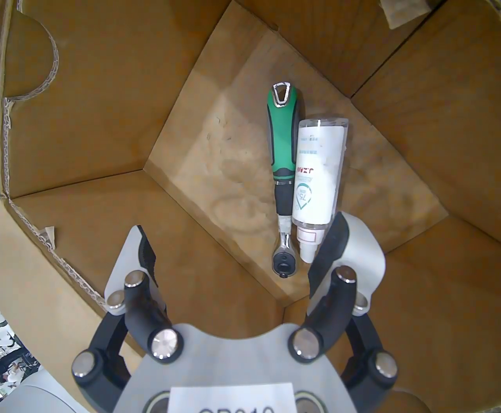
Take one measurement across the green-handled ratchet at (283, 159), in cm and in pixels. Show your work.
Real size ≈ 20.5 cm
Edge pixels: (283, 82), (283, 277)
Apparent size = 277 - 82 = 195 px
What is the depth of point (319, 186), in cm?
16.4
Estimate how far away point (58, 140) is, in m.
0.15
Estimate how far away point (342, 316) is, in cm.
6.3
